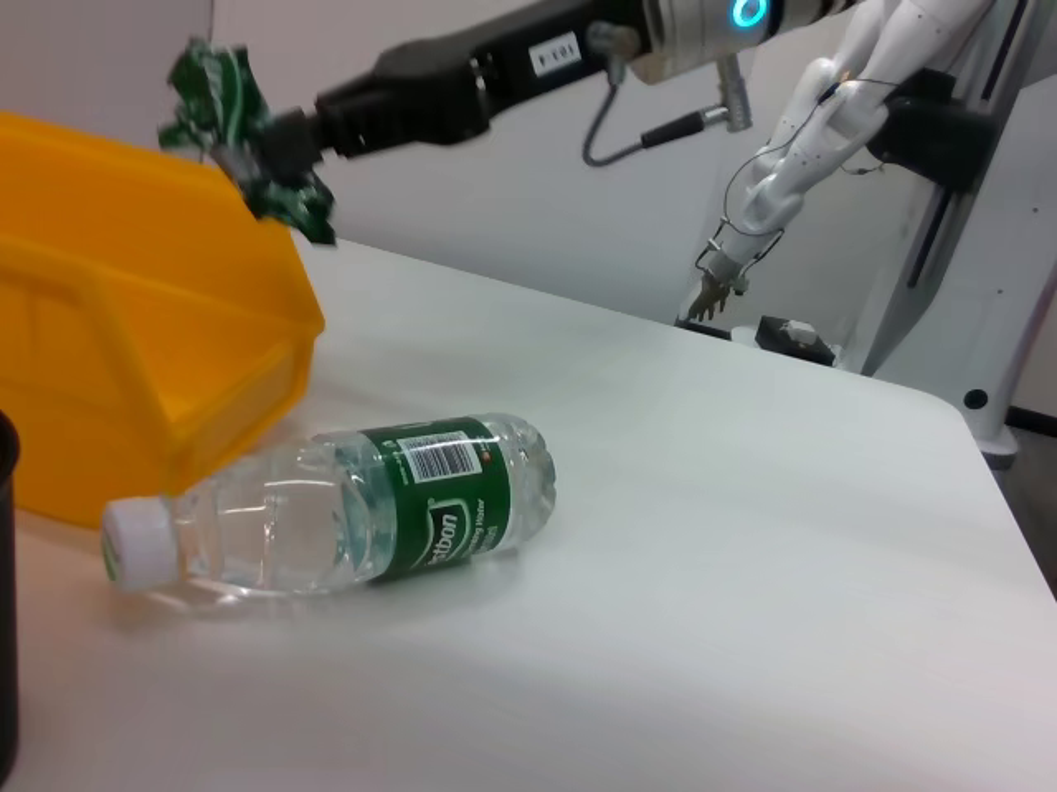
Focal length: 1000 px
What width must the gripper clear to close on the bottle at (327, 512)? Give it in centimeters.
5.7 cm

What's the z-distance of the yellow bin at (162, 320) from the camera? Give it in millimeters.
491 mm

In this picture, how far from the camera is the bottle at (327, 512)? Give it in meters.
0.377 m

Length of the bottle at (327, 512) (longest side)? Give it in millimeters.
180 mm

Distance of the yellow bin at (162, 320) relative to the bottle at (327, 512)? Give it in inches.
6.8 in

